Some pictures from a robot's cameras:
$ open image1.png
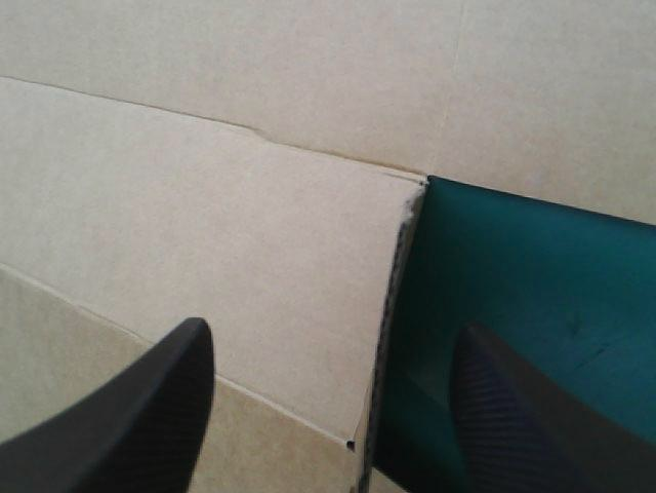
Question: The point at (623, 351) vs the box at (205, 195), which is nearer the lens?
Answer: The point at (623, 351)

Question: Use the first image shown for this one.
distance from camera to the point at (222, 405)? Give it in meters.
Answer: 0.255 meters

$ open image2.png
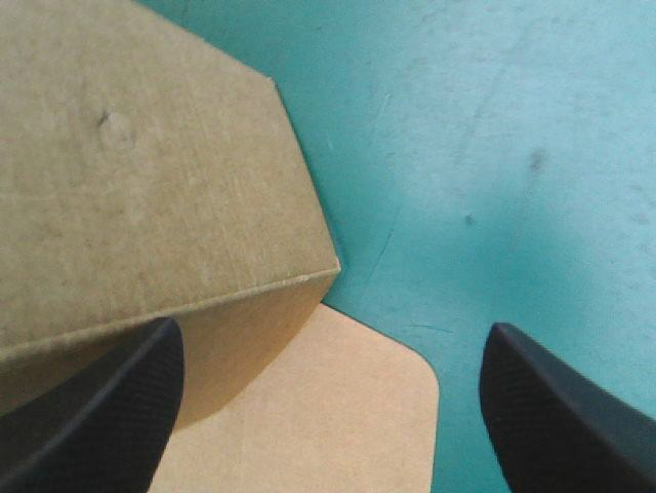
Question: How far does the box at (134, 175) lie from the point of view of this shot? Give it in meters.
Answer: 0.135 meters

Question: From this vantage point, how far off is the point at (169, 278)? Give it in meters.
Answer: 0.130 meters

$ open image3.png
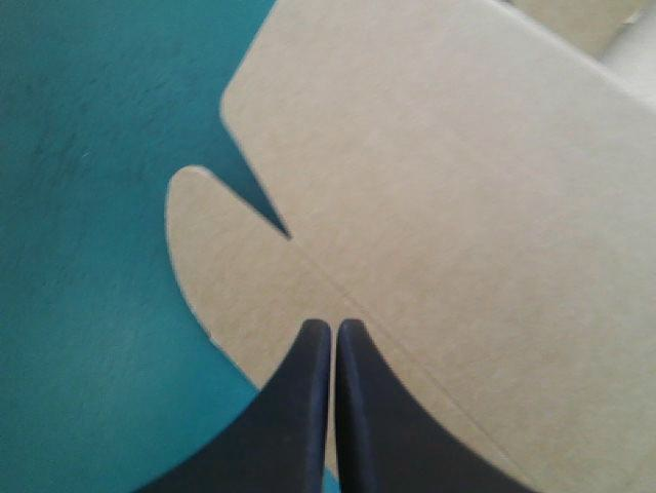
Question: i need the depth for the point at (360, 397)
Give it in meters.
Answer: 0.084 meters

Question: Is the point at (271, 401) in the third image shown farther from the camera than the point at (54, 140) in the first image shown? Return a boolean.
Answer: False

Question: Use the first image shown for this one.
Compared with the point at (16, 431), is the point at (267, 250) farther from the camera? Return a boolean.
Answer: False

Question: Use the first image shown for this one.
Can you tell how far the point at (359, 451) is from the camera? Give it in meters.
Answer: 0.212 meters

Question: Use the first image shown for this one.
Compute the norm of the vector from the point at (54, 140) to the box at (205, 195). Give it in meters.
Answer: 0.118 meters

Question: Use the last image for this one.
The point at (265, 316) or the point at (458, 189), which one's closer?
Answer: The point at (458, 189)

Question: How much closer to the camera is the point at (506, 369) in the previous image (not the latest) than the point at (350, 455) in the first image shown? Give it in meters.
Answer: 0.109 meters

